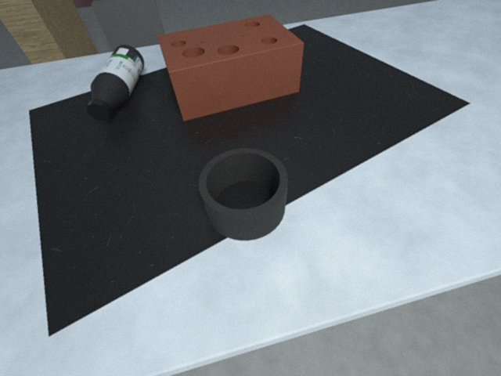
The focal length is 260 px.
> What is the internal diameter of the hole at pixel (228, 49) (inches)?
1.3 inches
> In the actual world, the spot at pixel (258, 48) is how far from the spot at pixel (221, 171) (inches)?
8.1 inches
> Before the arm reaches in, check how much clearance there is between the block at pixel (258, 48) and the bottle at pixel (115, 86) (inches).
2.0 inches
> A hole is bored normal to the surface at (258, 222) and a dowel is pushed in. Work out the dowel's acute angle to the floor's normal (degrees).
90 degrees
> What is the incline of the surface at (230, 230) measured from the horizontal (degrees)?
90 degrees
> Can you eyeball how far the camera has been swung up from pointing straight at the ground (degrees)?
39 degrees
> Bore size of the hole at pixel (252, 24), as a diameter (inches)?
1.0 inches
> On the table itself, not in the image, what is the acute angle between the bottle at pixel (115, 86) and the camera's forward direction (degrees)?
3 degrees
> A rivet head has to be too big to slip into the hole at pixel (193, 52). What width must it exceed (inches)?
1.3 inches
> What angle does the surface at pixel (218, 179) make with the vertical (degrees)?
0 degrees
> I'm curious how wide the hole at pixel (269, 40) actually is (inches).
1.0 inches
